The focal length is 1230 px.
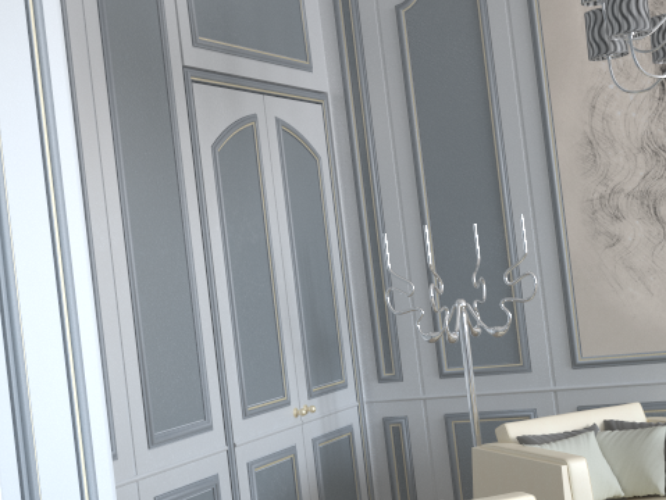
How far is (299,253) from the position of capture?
518 centimetres

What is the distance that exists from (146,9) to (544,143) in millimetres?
1816

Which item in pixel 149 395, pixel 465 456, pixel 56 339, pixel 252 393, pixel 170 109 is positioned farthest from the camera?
pixel 465 456

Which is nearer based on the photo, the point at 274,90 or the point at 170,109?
the point at 170,109

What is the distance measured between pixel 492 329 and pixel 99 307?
164 centimetres

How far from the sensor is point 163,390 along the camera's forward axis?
4.14 m

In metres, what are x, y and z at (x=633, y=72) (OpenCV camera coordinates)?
(1.21, -0.71, 5.04)

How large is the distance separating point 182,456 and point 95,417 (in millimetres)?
2117

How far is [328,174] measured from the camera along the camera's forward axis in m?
5.53

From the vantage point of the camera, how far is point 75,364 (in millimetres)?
2084

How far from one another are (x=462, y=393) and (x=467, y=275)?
515mm

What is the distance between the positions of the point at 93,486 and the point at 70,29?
218 cm

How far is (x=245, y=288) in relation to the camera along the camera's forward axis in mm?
4732

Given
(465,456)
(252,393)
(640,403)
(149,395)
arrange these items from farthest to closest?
(465,456) → (640,403) → (252,393) → (149,395)

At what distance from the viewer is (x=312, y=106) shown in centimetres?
546

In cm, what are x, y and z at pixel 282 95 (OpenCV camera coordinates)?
(-21, -65, 521)

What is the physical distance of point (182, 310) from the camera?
170 inches

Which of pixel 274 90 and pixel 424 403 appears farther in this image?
pixel 424 403

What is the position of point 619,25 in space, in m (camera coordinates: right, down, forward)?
(0.76, -0.60, 3.34)

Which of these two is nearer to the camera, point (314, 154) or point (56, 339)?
point (56, 339)

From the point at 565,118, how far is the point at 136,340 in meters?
2.14

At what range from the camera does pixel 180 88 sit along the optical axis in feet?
14.7

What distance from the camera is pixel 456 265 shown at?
5.38 meters
